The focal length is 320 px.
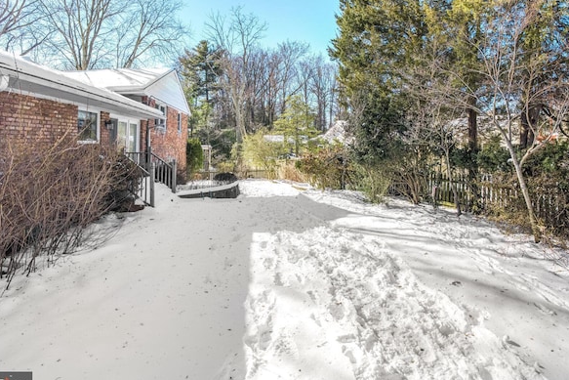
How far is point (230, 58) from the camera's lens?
97.5 ft

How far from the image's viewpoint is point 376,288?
145 inches

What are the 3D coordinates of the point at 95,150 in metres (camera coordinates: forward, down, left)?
(5.45, -0.68, 3.27)

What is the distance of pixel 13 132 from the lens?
18.7 feet

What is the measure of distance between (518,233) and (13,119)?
31.1 ft

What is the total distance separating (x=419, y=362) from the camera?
8.13 feet

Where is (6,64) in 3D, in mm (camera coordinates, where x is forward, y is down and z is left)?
(4123, -1652, 3678)

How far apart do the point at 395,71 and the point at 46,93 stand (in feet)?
29.5

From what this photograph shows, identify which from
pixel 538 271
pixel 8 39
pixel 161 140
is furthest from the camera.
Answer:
pixel 8 39

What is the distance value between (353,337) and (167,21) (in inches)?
1082

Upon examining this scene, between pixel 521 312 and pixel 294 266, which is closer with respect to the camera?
pixel 521 312

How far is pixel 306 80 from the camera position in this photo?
3706cm

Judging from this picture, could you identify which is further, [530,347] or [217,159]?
[217,159]

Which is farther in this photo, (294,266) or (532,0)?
(532,0)

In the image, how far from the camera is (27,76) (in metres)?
4.63

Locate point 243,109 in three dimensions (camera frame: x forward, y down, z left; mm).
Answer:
(30580, -7701, 3959)

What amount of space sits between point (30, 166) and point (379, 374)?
4.22m

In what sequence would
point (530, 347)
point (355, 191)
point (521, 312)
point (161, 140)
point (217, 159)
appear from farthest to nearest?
point (217, 159) > point (161, 140) > point (355, 191) > point (521, 312) > point (530, 347)

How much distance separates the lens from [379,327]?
293 centimetres

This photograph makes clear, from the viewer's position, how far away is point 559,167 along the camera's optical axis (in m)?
5.72

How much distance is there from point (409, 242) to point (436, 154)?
4245mm

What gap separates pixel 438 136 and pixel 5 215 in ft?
28.8

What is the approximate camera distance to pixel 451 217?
753 cm
